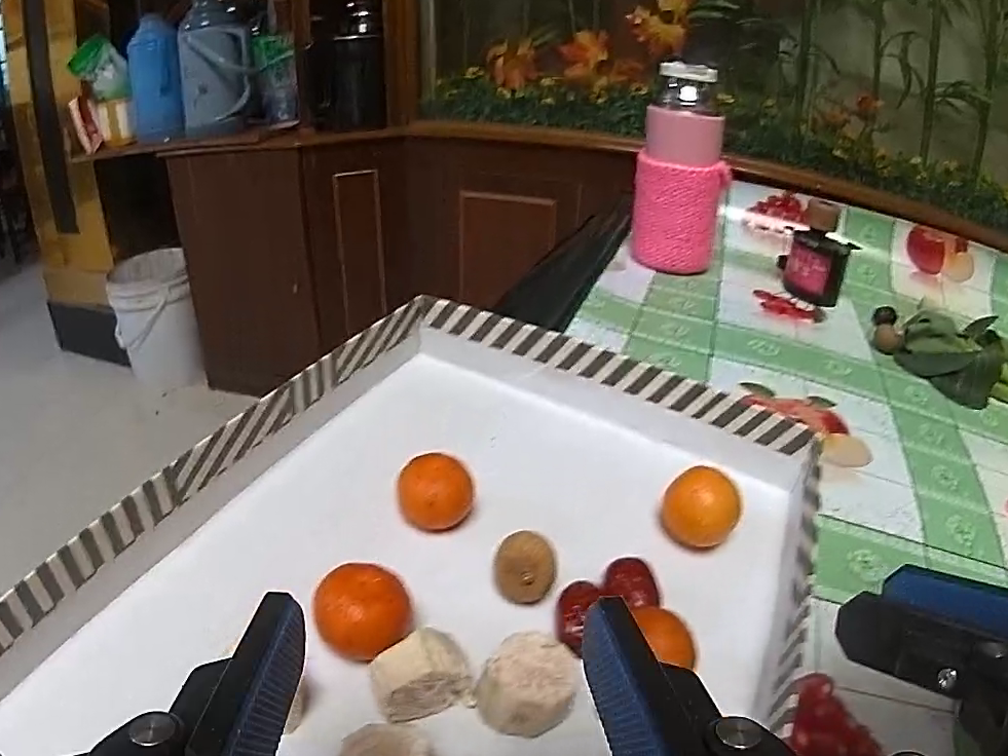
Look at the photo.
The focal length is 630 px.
**In the camera view, does sliding the brown round fruit at pixel [524, 570] away from the orange at pixel [363, 611] mean moving it left or right?
(a) left (b) right**
b

**Which side edge of the image does the orange at pixel [363, 611] fail to be nearer to than the brown round fruit at pixel [524, 570], left or right?
(a) right (b) left**
a

